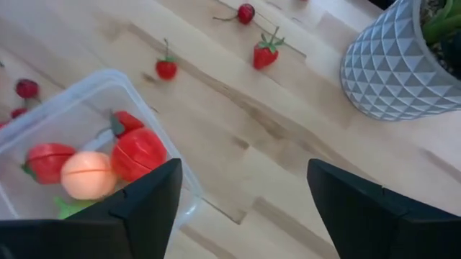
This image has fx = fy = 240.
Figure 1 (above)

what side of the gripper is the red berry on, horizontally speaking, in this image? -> Left
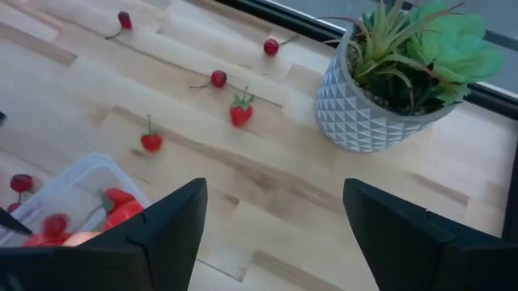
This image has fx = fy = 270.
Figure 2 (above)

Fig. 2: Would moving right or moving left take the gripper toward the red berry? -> Left
